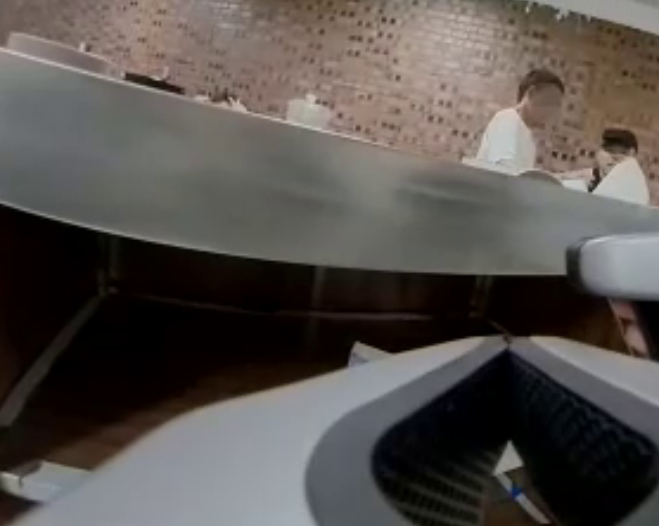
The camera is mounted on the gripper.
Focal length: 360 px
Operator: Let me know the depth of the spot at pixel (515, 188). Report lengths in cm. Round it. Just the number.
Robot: 23
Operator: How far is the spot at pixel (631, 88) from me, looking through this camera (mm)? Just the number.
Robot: 1457
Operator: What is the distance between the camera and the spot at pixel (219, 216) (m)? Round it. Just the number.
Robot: 0.21
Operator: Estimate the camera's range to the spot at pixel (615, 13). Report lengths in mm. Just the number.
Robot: 1363
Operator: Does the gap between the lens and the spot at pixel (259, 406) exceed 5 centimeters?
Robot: Yep
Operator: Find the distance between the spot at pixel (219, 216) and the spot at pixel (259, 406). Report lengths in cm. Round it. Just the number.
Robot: 14
